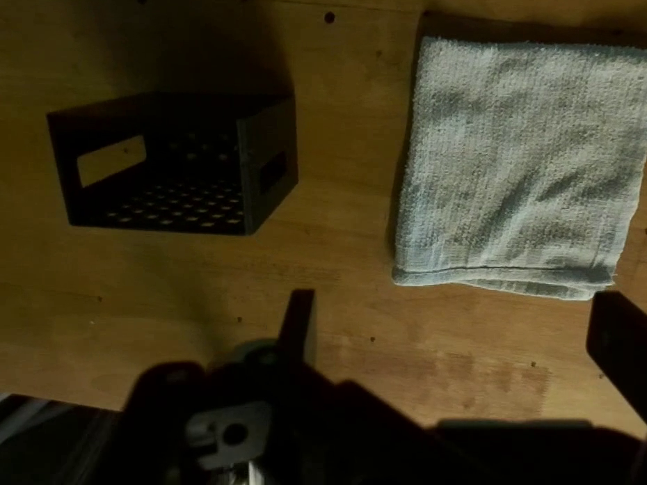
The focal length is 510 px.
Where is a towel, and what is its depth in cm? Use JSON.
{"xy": [523, 168], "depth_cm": 43.1}
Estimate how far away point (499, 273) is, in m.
0.468
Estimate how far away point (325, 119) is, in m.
0.443
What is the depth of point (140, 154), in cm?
47.7
